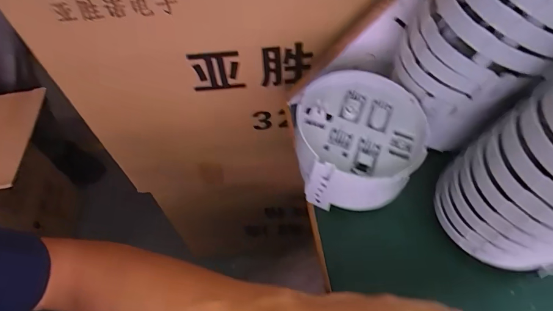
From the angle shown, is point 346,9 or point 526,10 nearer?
point 526,10

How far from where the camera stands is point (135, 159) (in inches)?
21.65

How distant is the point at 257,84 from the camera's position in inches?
17.74

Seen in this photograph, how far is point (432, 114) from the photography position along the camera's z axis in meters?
0.30

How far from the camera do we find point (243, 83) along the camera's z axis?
1.463 ft

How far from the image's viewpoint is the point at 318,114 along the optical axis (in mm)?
289

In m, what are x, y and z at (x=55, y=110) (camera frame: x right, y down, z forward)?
(-0.782, -0.159, 1.233)

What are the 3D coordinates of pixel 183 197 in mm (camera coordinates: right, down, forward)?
(-194, 87, 728)

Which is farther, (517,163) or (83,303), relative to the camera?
(83,303)

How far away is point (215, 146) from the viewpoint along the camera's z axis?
53.8cm

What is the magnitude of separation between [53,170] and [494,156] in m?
1.14

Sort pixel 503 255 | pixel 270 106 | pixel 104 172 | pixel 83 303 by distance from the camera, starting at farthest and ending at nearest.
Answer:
pixel 104 172, pixel 270 106, pixel 83 303, pixel 503 255

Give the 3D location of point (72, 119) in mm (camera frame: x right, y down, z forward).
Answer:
(-722, -127, 1238)

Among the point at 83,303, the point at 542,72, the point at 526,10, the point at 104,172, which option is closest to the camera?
the point at 526,10

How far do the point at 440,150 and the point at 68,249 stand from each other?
366 millimetres

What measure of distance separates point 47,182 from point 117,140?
668mm

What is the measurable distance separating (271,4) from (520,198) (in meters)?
0.31

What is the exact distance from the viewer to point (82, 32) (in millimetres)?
369

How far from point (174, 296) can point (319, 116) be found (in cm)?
18.8

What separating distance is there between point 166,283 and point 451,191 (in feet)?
0.83

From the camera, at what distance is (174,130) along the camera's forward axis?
19.89 inches

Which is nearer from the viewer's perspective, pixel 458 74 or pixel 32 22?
pixel 458 74

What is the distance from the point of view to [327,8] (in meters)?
0.40
